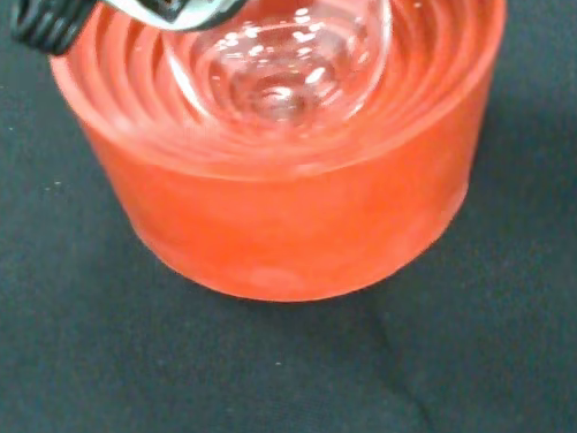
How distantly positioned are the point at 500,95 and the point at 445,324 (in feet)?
0.229

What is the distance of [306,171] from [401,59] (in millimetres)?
45

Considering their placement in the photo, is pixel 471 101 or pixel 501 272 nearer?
pixel 471 101

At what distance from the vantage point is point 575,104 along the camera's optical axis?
0.192m

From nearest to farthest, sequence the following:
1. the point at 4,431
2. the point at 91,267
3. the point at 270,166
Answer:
the point at 270,166 < the point at 4,431 < the point at 91,267

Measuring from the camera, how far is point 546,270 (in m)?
0.168

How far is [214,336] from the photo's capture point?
0.163m

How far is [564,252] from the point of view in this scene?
0.170m

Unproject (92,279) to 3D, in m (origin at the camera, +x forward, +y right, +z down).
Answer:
(0.173, -0.049, 0.016)

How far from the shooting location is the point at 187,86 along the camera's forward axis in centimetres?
15.3

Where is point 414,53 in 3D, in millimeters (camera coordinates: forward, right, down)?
(154, 27, -35)

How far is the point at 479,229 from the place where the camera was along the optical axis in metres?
0.174

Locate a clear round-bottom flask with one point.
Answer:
[287, 52]

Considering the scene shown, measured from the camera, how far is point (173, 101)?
154 millimetres

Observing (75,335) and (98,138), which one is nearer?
(98,138)

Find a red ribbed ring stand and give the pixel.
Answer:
(291, 209)

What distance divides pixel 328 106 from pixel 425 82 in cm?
2.1

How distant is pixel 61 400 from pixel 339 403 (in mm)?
62

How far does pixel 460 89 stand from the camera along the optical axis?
0.133 m
